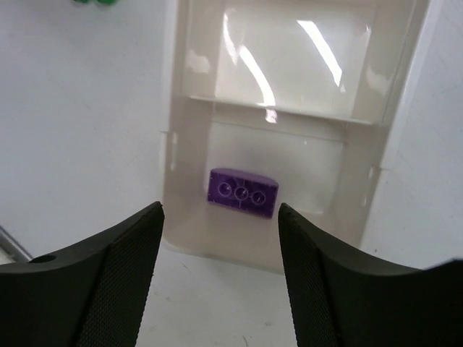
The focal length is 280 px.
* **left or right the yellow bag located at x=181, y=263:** Not in view.
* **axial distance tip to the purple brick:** 7.2cm.
